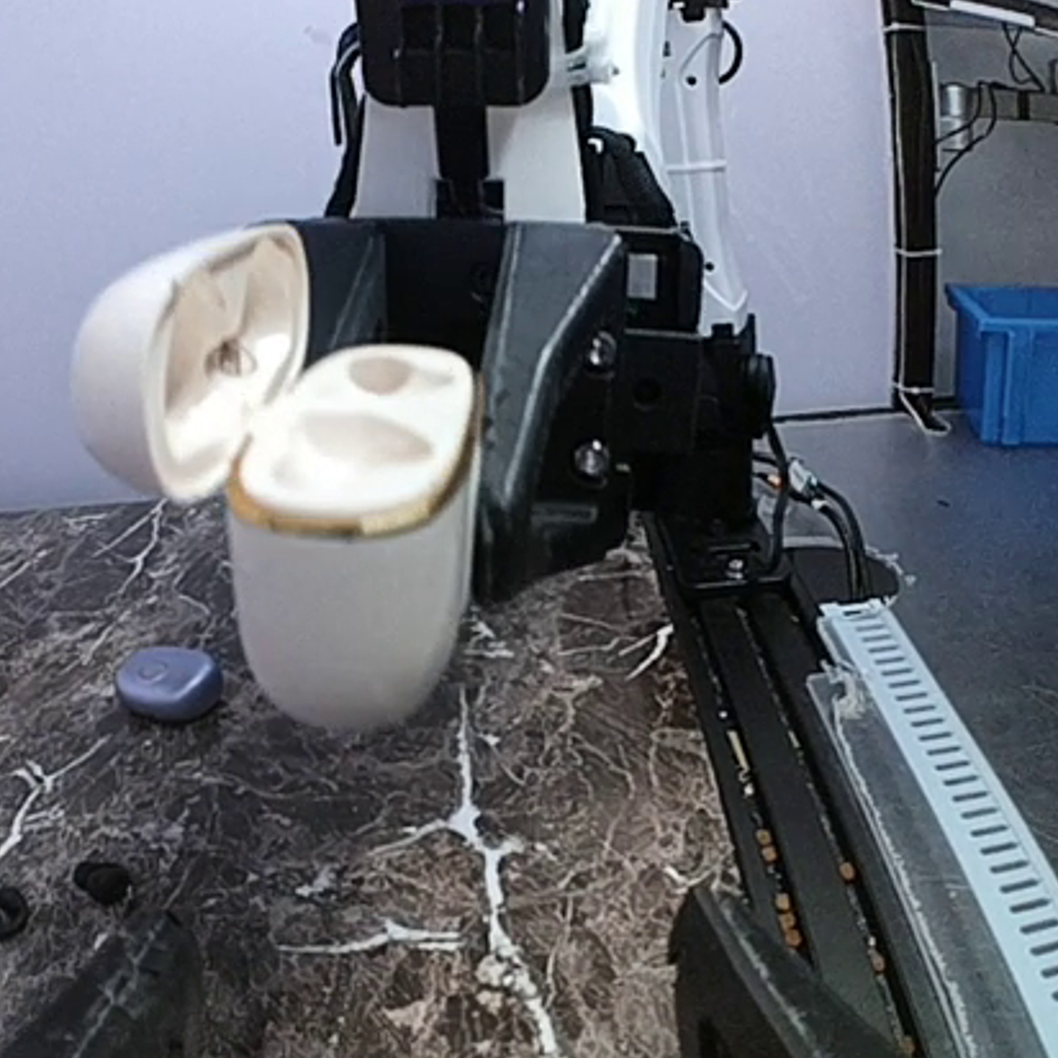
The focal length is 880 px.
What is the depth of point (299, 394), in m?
0.10
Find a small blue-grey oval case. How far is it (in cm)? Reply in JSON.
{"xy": [168, 684], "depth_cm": 45.2}
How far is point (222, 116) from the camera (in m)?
0.73
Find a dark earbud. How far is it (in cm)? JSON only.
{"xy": [106, 882], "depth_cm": 33.1}
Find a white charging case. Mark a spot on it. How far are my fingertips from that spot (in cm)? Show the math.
Where the fingertips would meet: pixel (439, 948), depth ≈ 9.2 cm
White charging case: pixel (345, 458), depth ≈ 8.4 cm
Forward = object depth − fingertip depth = 8.4 − 9.2 = -0.8 cm
Right of the fingertips ≈ -0.9 cm
Down from the fingertips ≈ -5.6 cm
Total distance = √(forward² + right² + down²) = √((-0.8)² + (-0.9)² + (-5.6)²) = 5.7 cm
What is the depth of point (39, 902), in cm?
33.1
